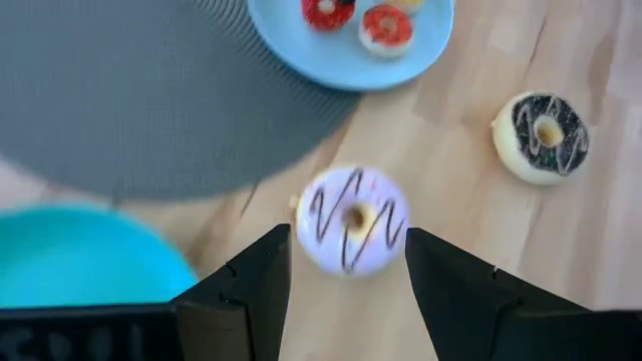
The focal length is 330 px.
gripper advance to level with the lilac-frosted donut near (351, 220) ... 0.121 metres
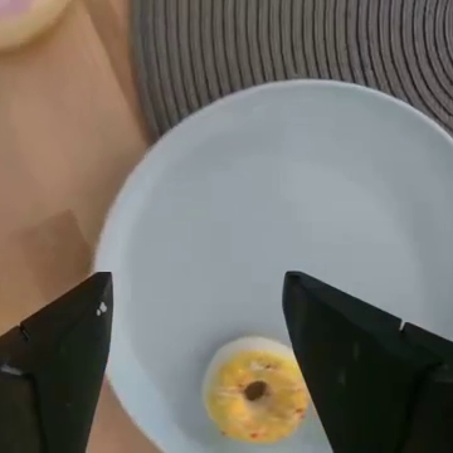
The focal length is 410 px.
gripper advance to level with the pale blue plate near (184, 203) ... 0.090 metres
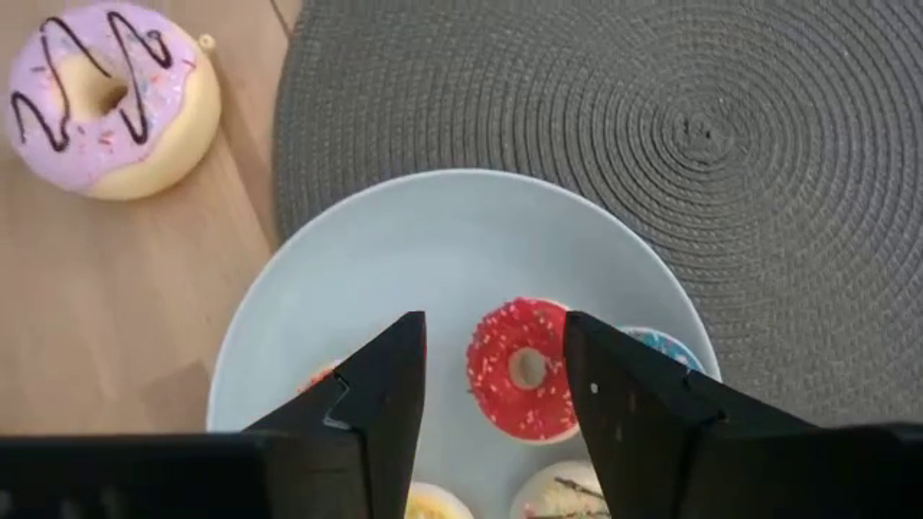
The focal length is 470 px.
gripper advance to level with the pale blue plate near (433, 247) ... 0.089 metres
